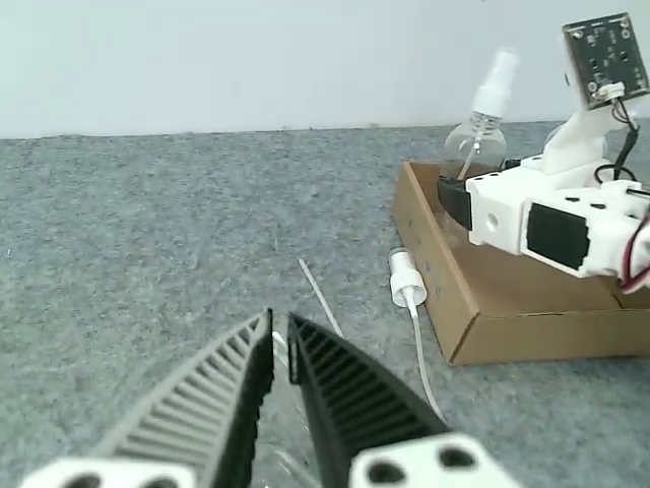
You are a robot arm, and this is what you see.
the spot at pixel column 131, row 130 depth value	45.9 centimeters
distance camera to the spot at pixel column 571, row 320	26.4 centimeters
the spot at pixel column 66, row 395 camera range	25.7 centimeters
the spot at pixel column 618, row 145-the spot at pixel column 451, row 348 closer to camera	the spot at pixel column 451, row 348
the spot at pixel column 350, row 416 distance from viewpoint	8.9 centimeters
